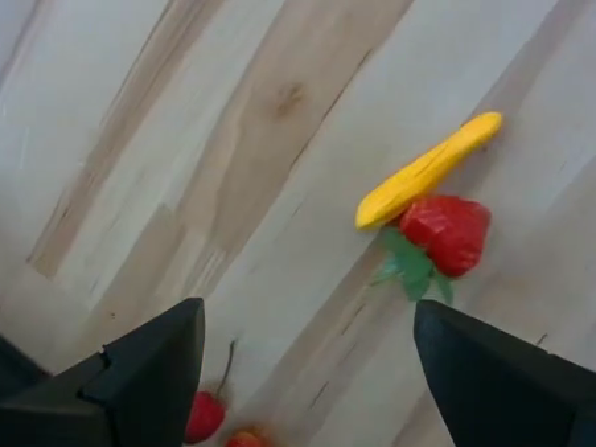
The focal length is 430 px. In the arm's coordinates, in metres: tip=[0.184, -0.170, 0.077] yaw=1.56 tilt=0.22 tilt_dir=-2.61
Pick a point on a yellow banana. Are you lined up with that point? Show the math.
Yellow banana: at (416, 179)
Where the gripper would land: (316, 256)
Gap right in the image ≈ 0.038 m
Gap up in the image ≈ 0.033 m
Image right, in the arm's axes = (cos(yaw), sin(yaw)) = (cos(1.56), sin(1.56)) = (0.011, 1.000)
Image up, in the arm's axes = (-sin(yaw), cos(yaw)) = (-1.000, 0.011)
Move = gap right × image right + gap up × image up = 0.038 × (0.011, 1.000) + 0.033 × (-1.000, 0.011) = (-0.033, 0.038) m
New position = tip + move = (0.184, -0.170) + (-0.033, 0.038) = (0.151, -0.132) m
Length of the move = √((-0.033)² + 0.038²) = 0.050 m
Lined up (within 0.02 m)? 0.050 ≥ 0.02, so no
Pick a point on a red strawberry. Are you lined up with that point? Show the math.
Red strawberry: at (446, 220)
Where the gripper would land: (316, 256)
Gap right in the image ≈ 0.047 m
Gap up in the image ≈ 0.020 m
Image right, in the arm's axes = (cos(yaw), sin(yaw)) = (cos(1.56), sin(1.56)) = (0.011, 1.000)
Image up, in the arm's axes = (-sin(yaw), cos(yaw)) = (-1.000, 0.011)
Move = gap right × image right + gap up × image up = 0.047 × (0.011, 1.000) + 0.020 × (-1.000, 0.011) = (-0.019, 0.047) m
New position = tip + move = (0.184, -0.170) + (-0.019, 0.047) = (0.165, -0.123) m
Length of the move = √((-0.019)² + 0.047²) = 0.051 m
Lined up (within 0.02 m)? 0.051 ≥ 0.02, so no
